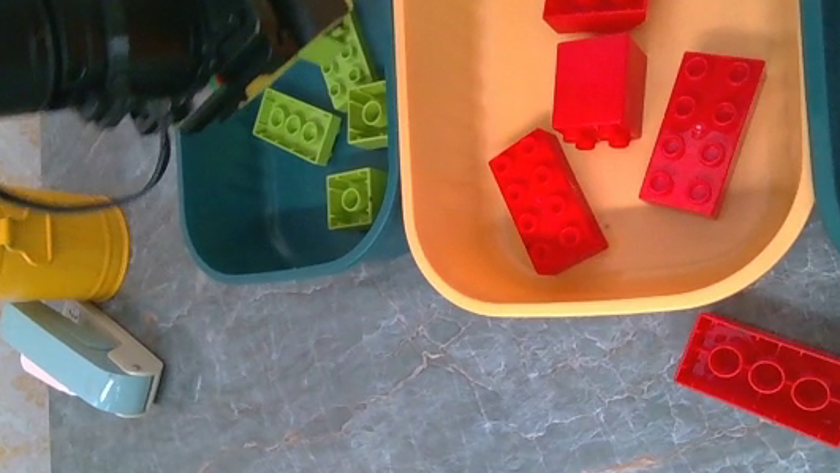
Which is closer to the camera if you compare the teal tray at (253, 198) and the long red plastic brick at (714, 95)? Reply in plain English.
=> The long red plastic brick, it seems.
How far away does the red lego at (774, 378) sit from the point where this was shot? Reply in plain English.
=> The red lego at (774, 378) sits about 24.2 centimetres away.
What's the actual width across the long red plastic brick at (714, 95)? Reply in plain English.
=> Probably around 3.1 centimetres.
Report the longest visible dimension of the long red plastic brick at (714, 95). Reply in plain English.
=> I'd guess 6.3 centimetres.
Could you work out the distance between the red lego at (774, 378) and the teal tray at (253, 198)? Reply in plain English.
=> Roughly 32.3 centimetres in a straight line.
